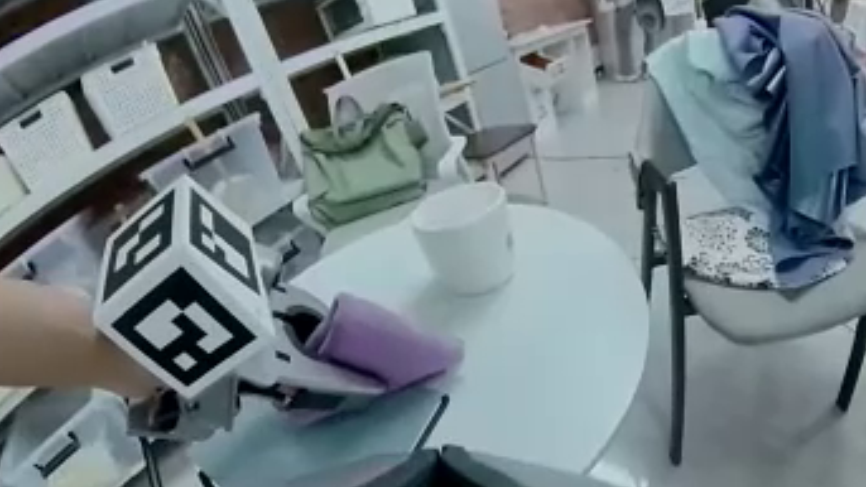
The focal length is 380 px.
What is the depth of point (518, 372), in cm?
29.2
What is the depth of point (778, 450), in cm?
64.6
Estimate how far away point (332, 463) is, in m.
0.257
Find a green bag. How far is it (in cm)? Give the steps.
Position in the image: (364, 167)
Opposite edges: (307, 176), (425, 137)
Apparent span = sqrt((425 - 307)^2 + (176 - 137)^2) = 124 px
True span ≈ 44.7 cm
Distance = focal length * true span / apparent span = 380 * 44.7 / 124 = 137.0 cm
